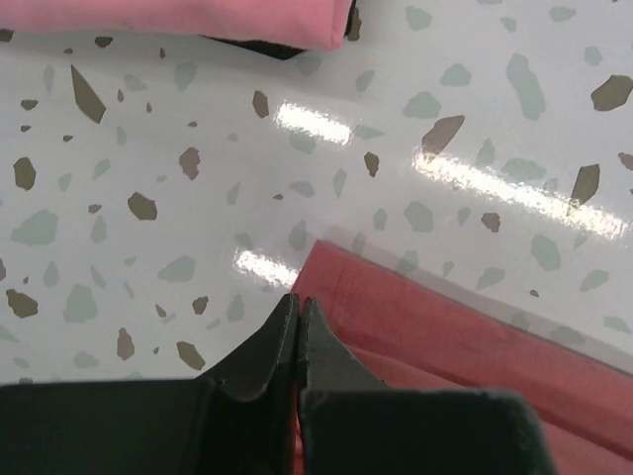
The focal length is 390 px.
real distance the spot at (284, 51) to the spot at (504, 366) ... 195 mm
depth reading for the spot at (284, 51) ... 191 mm
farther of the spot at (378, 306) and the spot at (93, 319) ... the spot at (93, 319)
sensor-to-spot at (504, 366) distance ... 196 mm
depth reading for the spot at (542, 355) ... 196 mm
